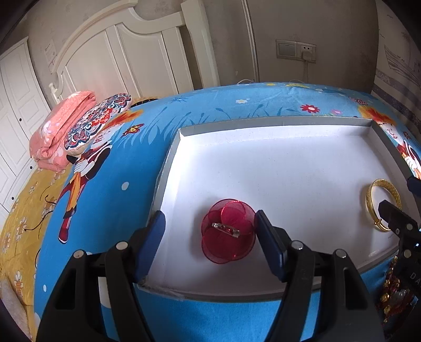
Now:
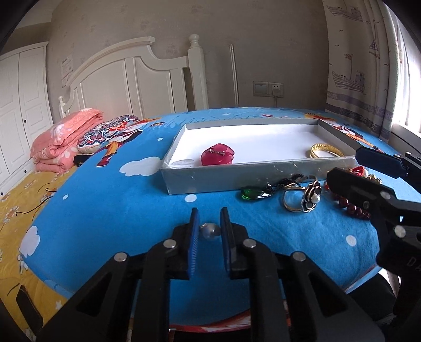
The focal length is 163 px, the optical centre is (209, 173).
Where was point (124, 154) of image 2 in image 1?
[81, 219]
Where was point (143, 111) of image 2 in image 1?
[136, 84]
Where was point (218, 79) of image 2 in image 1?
[228, 36]
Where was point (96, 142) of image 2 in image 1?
[80, 142]
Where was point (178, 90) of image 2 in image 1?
[176, 54]
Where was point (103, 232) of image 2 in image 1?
out of view
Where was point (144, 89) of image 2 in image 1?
[133, 59]
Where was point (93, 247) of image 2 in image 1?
out of view
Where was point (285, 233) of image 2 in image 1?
out of view
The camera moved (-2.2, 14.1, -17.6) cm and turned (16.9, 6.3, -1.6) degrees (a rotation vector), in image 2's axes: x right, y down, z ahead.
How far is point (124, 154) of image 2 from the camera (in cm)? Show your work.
In image 1: (81, 219)
Lens distortion: too large to triangulate
Estimated depth: about 29.8 cm
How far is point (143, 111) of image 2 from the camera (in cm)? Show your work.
In image 1: (136, 84)
Lens distortion: too large to triangulate
Estimated depth: about 95.7 cm
